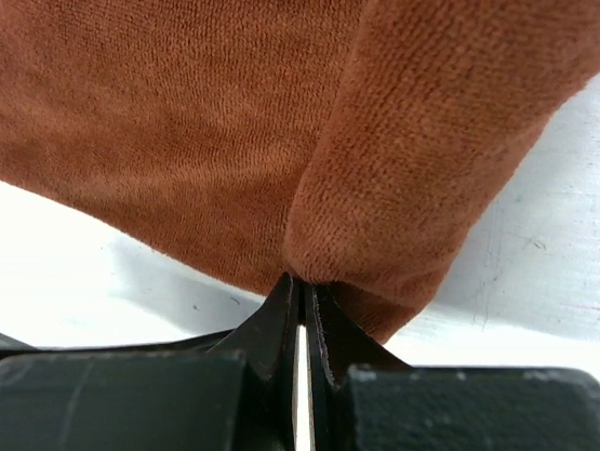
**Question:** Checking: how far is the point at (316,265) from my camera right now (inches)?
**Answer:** 4.6 in.

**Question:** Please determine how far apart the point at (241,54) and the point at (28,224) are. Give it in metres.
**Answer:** 0.201 m.

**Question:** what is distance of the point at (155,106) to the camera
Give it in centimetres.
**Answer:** 14.0 cm.

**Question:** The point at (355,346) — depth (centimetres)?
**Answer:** 8.3 cm.

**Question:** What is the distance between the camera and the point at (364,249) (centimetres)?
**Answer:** 10.9 cm.

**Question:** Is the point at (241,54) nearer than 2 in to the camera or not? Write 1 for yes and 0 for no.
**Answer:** 0

